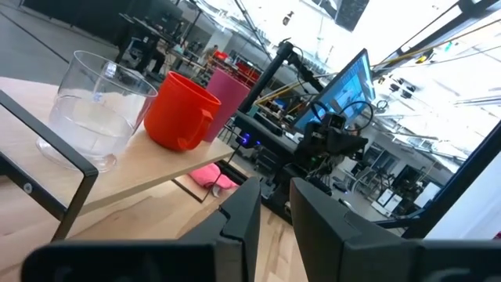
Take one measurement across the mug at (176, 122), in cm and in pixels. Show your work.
True span: about 11.4 cm
Opposite edges: (164, 146), (197, 84)
Apparent span = sqrt((197 - 164)^2 + (146 - 84)^2) = 70 px
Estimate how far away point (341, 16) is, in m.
4.477
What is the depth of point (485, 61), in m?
3.882
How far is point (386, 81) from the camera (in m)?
4.785
